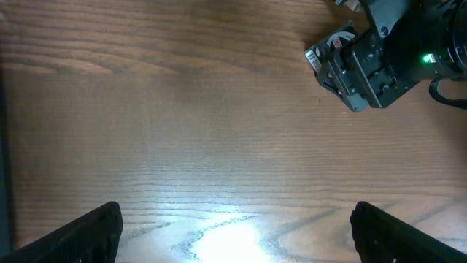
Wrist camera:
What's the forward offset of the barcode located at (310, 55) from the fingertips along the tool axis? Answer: roughly 24 cm
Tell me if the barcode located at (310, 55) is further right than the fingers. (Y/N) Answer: Y
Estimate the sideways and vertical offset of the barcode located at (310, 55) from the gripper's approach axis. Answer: 9 cm to the right and 3 cm up
